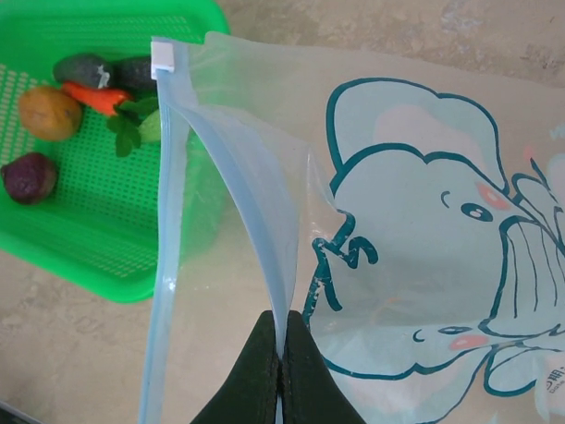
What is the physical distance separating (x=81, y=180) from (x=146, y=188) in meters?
0.113

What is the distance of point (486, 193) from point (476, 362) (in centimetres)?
12.5

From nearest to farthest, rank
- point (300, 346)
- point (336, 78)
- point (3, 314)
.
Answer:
point (300, 346) < point (336, 78) < point (3, 314)

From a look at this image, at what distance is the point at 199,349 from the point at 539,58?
39.3cm

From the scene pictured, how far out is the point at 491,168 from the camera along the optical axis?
277 millimetres

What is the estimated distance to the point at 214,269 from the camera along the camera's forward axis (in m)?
0.371

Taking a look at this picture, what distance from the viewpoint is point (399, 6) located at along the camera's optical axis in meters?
0.318

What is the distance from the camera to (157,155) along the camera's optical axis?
0.411m

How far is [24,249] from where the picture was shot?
0.348 metres

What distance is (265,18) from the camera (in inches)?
14.65

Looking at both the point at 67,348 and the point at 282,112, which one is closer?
the point at 282,112

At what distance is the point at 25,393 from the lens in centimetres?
47.9

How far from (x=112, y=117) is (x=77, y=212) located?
0.143 meters

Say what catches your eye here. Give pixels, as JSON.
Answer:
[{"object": "zip-top bag", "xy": [427, 218]}]

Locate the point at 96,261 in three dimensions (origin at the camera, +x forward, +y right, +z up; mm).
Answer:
(336, -174, -47)

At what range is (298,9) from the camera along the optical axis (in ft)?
1.175

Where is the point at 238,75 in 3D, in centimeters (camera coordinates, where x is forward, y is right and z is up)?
(35.0, -4.3, 13.3)
